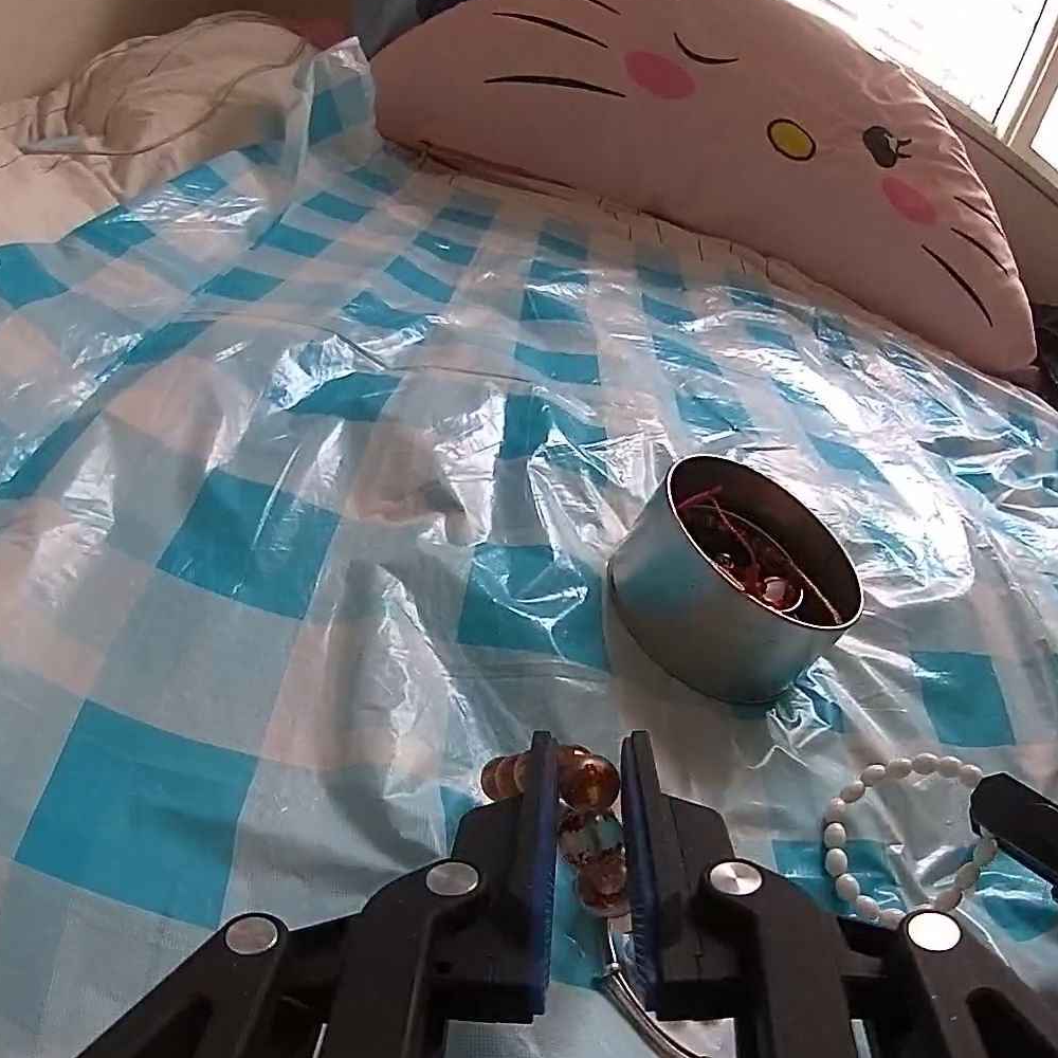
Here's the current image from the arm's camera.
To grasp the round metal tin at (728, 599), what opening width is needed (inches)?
3.5 inches
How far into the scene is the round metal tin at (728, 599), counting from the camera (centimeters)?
22.4 centimeters
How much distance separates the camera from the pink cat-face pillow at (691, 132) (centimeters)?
69.3 centimeters
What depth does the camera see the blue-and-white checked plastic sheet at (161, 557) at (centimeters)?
19.0 centimeters
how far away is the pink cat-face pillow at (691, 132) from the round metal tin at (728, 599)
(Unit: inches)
30.2 inches
